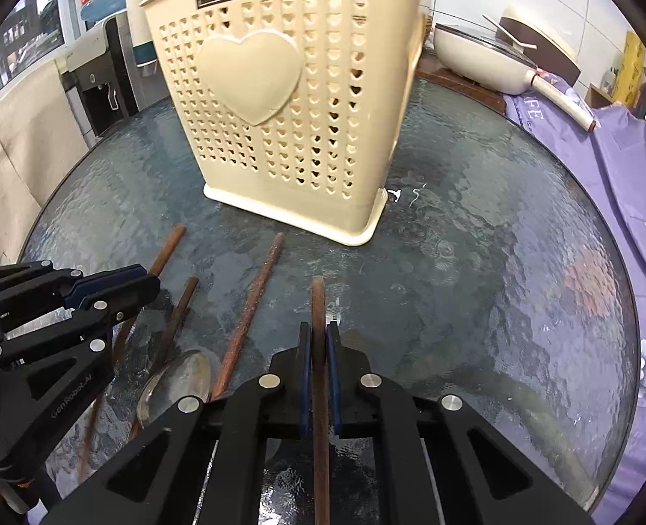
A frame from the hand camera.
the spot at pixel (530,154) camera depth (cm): 27.0
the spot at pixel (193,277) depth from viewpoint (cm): 14.9
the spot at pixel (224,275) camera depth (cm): 15.1
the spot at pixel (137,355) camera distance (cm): 11.8
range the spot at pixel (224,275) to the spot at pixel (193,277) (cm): 2.1
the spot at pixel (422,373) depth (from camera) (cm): 12.1
